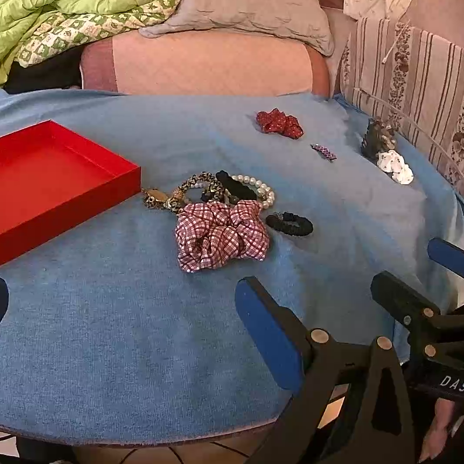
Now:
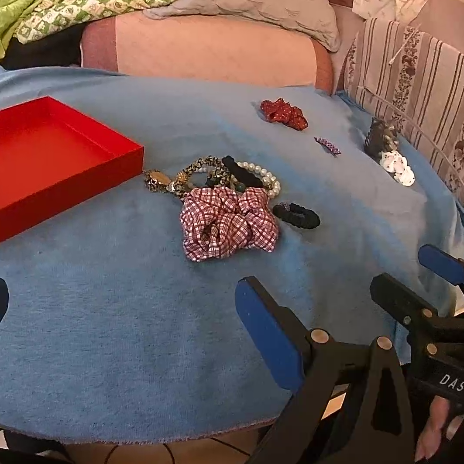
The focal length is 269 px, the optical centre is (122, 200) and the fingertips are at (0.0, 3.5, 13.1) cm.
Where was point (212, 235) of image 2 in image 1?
[204, 247]
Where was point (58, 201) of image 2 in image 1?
[62, 221]
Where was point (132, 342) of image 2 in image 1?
[130, 349]
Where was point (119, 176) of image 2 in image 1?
[119, 195]
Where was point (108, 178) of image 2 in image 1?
[108, 198]
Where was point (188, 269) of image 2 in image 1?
[182, 281]
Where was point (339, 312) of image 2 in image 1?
[331, 317]
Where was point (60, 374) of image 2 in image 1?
[64, 380]
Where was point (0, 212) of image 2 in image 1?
[9, 233]
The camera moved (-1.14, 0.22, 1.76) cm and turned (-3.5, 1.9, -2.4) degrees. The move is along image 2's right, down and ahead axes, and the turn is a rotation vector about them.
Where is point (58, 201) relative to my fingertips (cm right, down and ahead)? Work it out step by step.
In image 1: (62, 221)
Lens distortion: small
Corrected for the turn = (62, 221) rotated by (3.5, -1.9, 2.4) degrees = (52, 202)
Shift in x = 52 − 58 = -6 px, too small to triangulate
Depth by eye ≈ 25.0 cm
Right of the camera = (x − centre x) × depth ÷ focal length = (58 − 122) × 25.0 ÷ 269 = -5.9 cm
Down from the camera = (y − centre y) × depth ÷ focal length = (201 − 200) × 25.0 ÷ 269 = 0.1 cm
From the fingertips = (right, down, depth) − fingertips = (-5.9, 0.1, 25.0) − (0.0, 3.5, 13.1) = (-5.9, -3.4, 11.9) cm
Between the fingers? no
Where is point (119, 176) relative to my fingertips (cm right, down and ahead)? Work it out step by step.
In image 1: (119, 195)
Lens distortion: small
Corrected for the turn = (119, 195) rotated by (3.5, -1.9, 2.4) degrees = (111, 178)
Shift in x = 111 − 119 = -8 px, too small to triangulate
Depth by eye ≈ 28.8 cm
Right of the camera = (x − centre x) × depth ÷ focal length = (119 − 122) × 28.8 ÷ 269 = -0.3 cm
Down from the camera = (y − centre y) × depth ÷ focal length = (176 − 200) × 28.8 ÷ 269 = -2.6 cm
From the fingertips = (right, down, depth) − fingertips = (-0.3, -2.6, 28.8) − (0.0, 3.5, 13.1) = (-0.3, -6.1, 15.7) cm
Between the fingers? no
